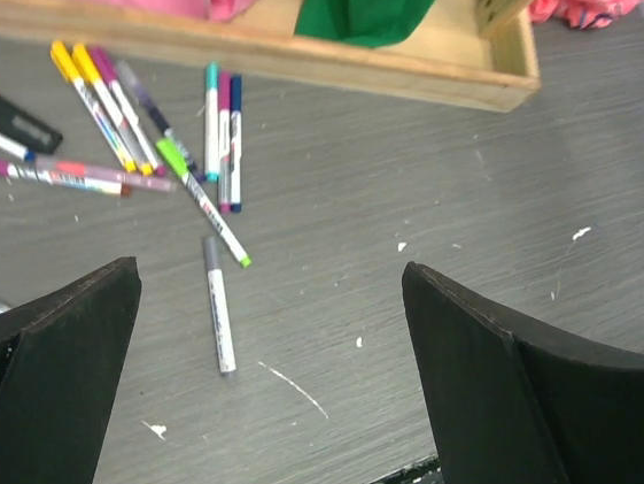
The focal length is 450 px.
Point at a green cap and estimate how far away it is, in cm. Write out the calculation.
Pixel: (168, 150)
Edge pixels: (161, 140), (184, 174)
Span in pixels = sqrt((184 - 161)**2 + (174 - 140)**2) = 41 px
Real span ~ 3.8 cm
Depth = focal length * real span / span in pixels = 450 * 3.8 / 41 = 41.7 cm
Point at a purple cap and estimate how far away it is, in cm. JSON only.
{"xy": [224, 78], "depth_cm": 44.5}
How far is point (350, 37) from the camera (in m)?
0.459
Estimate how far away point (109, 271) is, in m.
0.126
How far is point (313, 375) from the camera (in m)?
0.400
